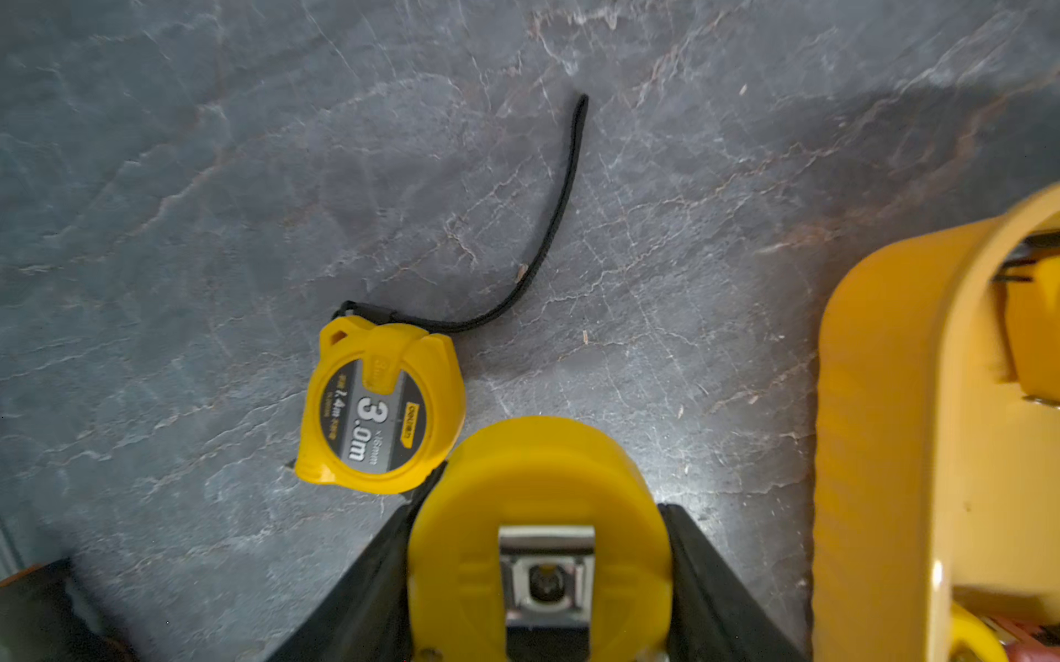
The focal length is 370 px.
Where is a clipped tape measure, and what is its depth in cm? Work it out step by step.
Position in the image: (384, 398)
Opposite edges: (307, 394), (463, 421)
Size in pixels = √((463 − 307)² + (421 − 394)²) = 158 px
Physical size ≈ 5.8 cm
Distance = focal length × physical size ÷ size in pixels = 370 × 5.8 ÷ 158 = 13.6 cm
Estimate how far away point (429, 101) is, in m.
0.16
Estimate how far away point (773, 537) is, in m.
0.17
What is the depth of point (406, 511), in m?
0.09
